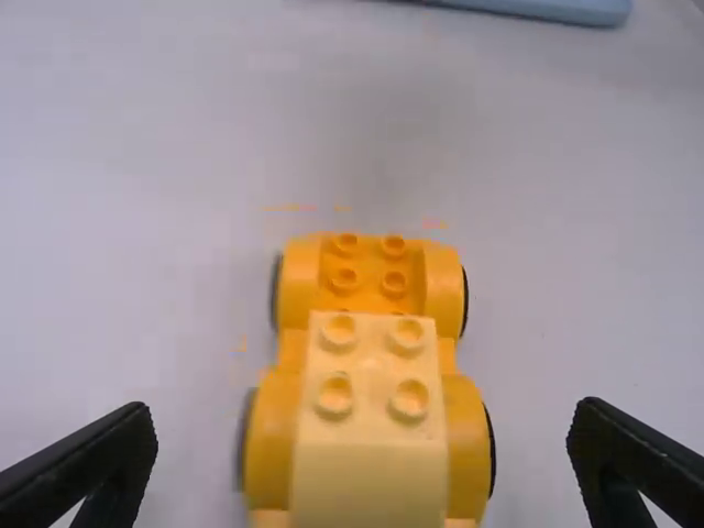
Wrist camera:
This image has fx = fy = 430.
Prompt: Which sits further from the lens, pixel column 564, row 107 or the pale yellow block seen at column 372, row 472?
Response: pixel column 564, row 107

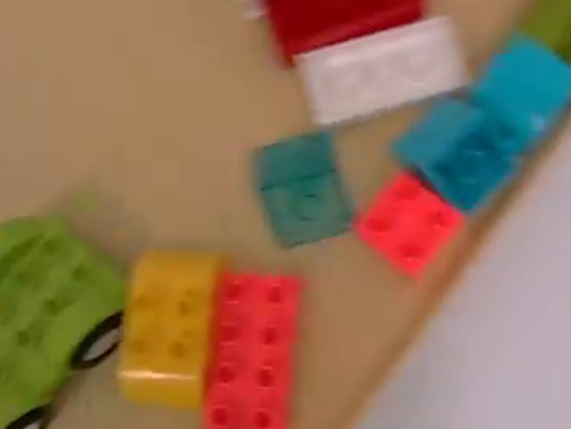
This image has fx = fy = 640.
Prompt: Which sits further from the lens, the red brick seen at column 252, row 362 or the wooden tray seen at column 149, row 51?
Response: the wooden tray

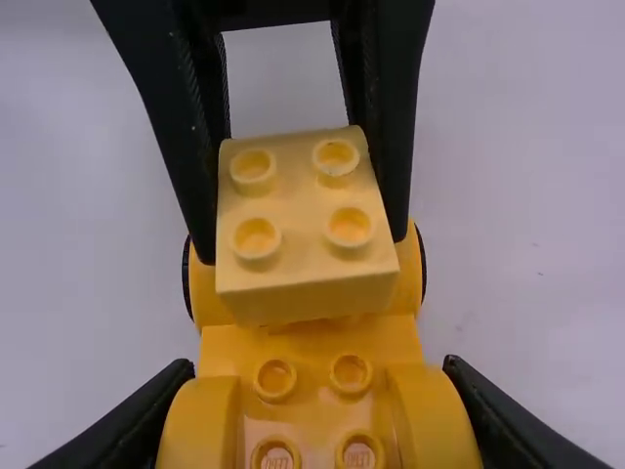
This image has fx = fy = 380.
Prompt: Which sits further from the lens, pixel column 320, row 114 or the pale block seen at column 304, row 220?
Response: pixel column 320, row 114

